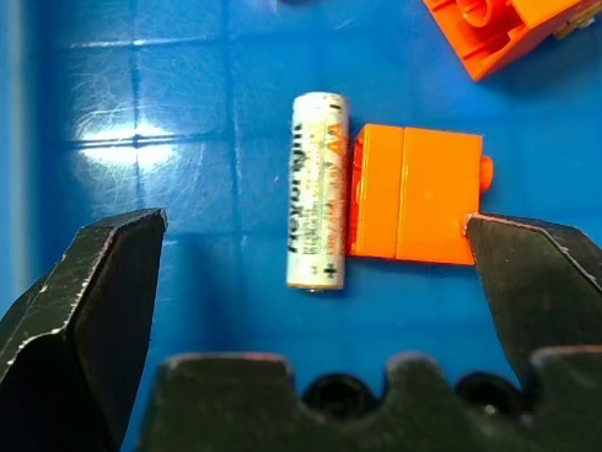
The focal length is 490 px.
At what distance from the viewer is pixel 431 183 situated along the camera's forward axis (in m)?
0.11

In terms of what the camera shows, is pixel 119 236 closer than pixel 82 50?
Yes

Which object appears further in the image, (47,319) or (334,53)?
(334,53)

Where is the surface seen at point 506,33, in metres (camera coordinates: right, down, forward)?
(0.049, -0.046, 0.117)

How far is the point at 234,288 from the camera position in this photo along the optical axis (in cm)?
11.6

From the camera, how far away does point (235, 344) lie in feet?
0.38

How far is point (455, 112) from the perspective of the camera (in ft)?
0.41

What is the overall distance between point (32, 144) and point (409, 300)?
0.323 ft

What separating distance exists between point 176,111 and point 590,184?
0.349 feet

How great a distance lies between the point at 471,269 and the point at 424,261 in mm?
17

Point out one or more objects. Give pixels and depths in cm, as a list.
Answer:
- small orange block (415,193): 10.9 cm

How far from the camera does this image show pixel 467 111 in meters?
0.12

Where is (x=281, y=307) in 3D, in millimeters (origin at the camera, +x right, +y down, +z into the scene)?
(-5, 19, 116)

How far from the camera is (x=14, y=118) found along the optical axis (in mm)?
113

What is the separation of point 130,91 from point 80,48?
1.7cm

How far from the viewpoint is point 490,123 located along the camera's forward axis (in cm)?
12.4

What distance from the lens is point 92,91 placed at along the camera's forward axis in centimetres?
11.9
